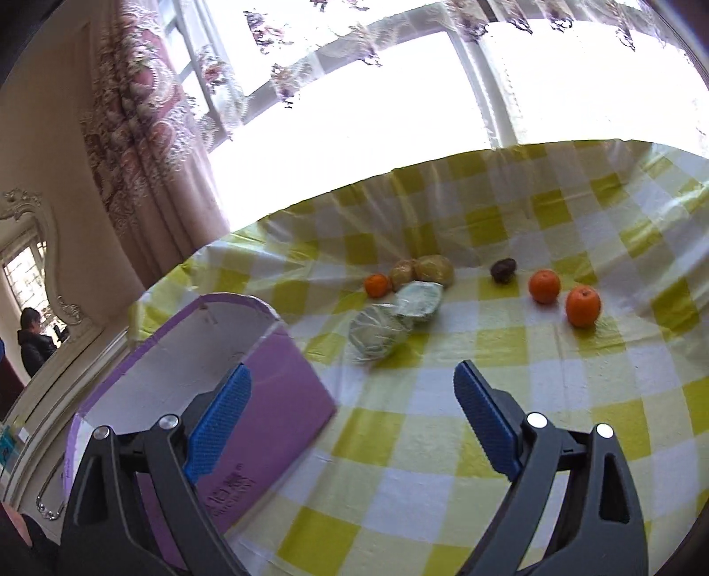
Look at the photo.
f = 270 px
Input: Tell me if the point at (542, 235) is nearer to the camera than 10 cm. Return a boolean.
Output: false
Input: For the point at (149, 421) and the point at (165, 94), whose distance to the camera is larger? Answer in a sentence.
Output: The point at (165, 94) lies farther out.
Input: Along the viewing direction, how far away is the point at (534, 145)? Tell me briefly.
Output: Maybe 31.5 cm.
Input: Need depth of the point at (390, 314) from the camera. Tell me briefly.
Output: 30.6 cm from the camera.
Input: what depth is the point at (353, 507) at
Tell me briefly.
Output: Estimated at 16.8 cm.
Input: How far does the point at (252, 83) sit from the point at (353, 507)? Tell me briefly.
Output: Roughly 80.4 cm.
Input: If I'm looking through this camera, how far away is the point at (252, 83)? Tell me briefly.
Output: Estimated at 49.7 cm.
